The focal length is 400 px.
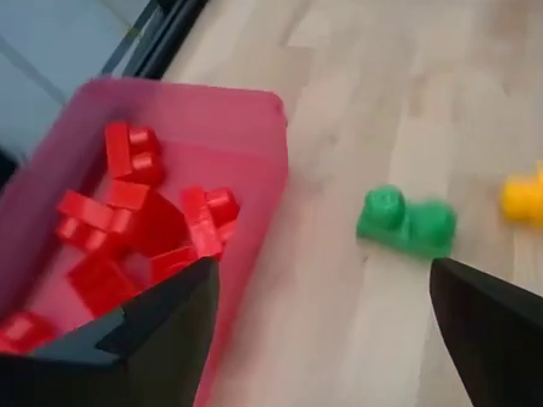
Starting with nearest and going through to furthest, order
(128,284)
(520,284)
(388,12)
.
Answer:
(520,284)
(128,284)
(388,12)

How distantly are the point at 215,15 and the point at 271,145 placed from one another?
23.0 centimetres

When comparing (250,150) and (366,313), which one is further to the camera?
(250,150)

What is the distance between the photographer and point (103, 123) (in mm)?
358

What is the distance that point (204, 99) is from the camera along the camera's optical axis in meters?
0.323

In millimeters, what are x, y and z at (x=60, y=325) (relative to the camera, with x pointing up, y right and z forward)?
(-92, -158, 301)

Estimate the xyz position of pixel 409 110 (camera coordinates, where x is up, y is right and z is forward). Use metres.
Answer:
(0.080, 0.118, 0.334)

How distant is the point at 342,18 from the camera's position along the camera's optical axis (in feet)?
1.354

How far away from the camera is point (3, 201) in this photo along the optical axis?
29.4cm

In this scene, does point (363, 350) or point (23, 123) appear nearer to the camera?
point (363, 350)

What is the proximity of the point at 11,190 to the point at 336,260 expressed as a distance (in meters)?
0.244

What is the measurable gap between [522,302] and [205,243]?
22.0cm

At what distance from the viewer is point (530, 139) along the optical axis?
0.294 metres

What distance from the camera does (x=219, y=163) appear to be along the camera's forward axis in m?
0.349

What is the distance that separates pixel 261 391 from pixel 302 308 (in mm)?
59

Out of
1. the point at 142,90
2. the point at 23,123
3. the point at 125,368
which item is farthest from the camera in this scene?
the point at 23,123

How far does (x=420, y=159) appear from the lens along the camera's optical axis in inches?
12.11

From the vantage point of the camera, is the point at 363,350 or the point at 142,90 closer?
the point at 363,350

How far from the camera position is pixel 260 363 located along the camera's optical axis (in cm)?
25.8

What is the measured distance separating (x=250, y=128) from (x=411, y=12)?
0.215 meters

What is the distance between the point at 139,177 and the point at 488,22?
0.350 metres

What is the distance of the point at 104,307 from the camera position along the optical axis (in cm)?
27.2

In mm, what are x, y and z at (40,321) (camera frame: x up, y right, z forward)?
(-85, -166, 290)
